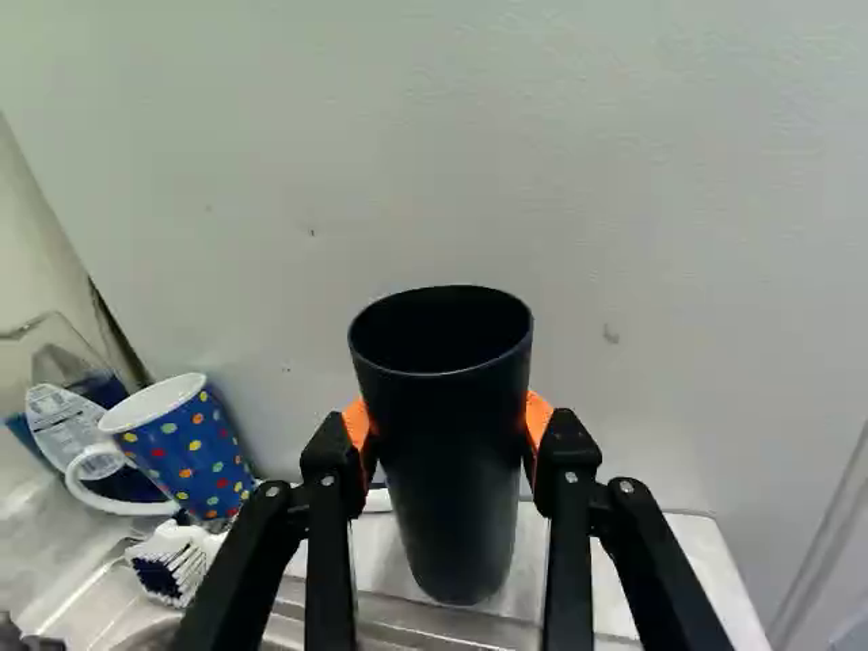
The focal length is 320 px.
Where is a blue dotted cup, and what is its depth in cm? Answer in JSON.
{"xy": [170, 427], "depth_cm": 28.3}
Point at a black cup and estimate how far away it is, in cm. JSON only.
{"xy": [441, 353], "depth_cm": 17.8}
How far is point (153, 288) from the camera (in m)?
0.307
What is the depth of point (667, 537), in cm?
10.0
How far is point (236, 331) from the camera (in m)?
0.303
